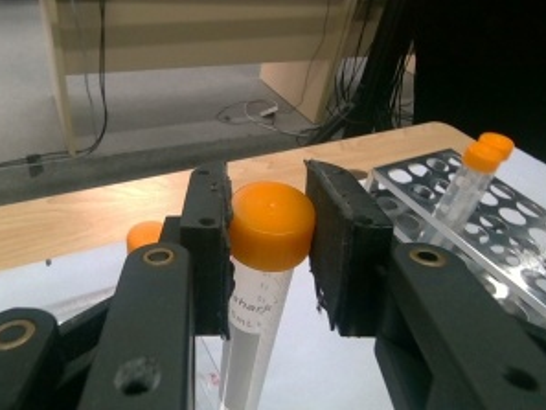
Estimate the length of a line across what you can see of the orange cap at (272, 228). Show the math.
Actual span ≈ 2.3 cm
Edges: (272, 182), (272, 271)
Span in the image = 271 − 182 = 89 px
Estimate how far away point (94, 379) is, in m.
0.047
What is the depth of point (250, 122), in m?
1.932
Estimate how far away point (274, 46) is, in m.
1.593
